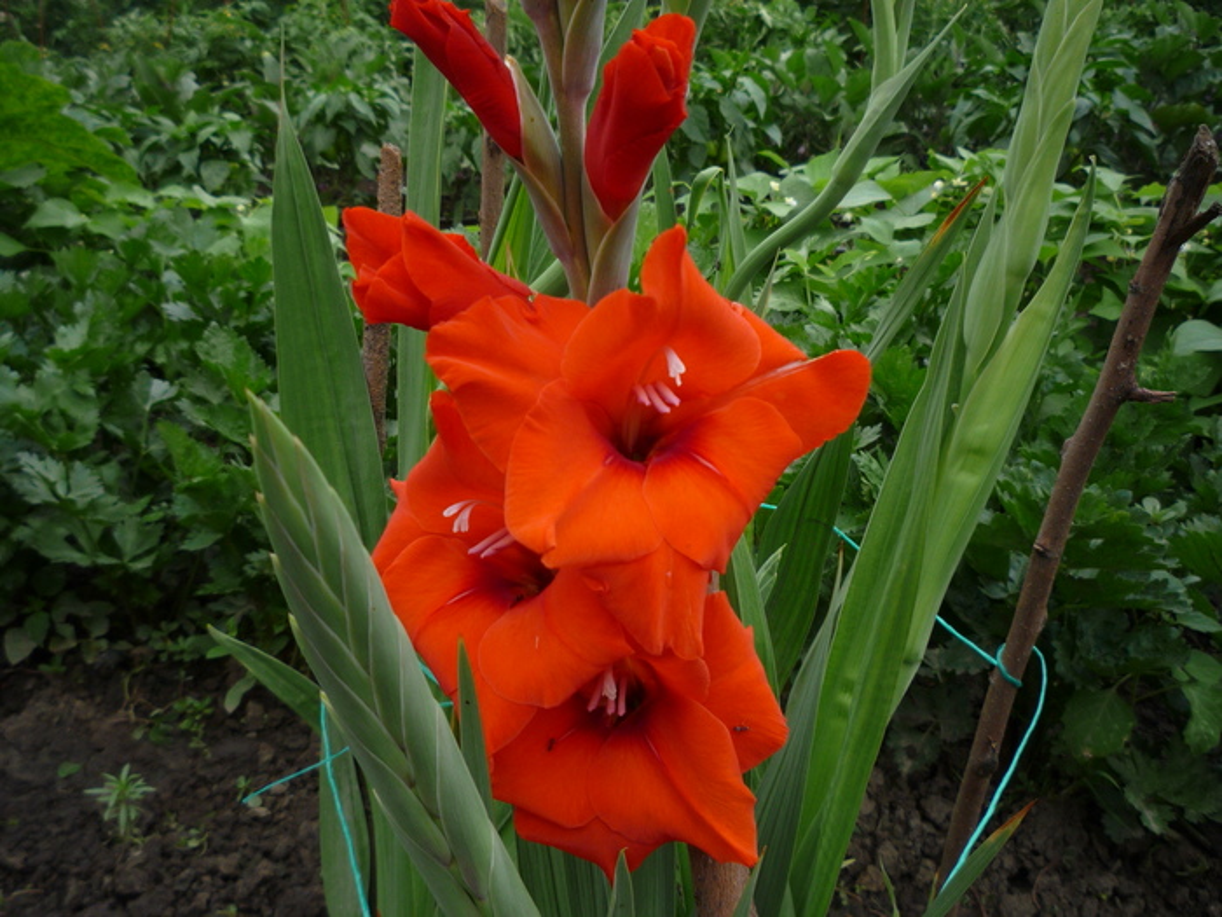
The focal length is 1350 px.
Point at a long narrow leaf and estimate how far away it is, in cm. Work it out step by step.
Position in the image: (322, 343)
Opposite edges: (283, 109), (363, 542)
Apparent span = sqrt((363 - 283)**2 + (542 - 109)**2) = 440 px
Real span ~ 16.9 cm
Distance = focal length * real span / apparent span = 1350 * 16.9 / 440 = 51.9 cm
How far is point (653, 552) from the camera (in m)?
0.352
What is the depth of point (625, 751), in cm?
40.3
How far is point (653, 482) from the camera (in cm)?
36.5
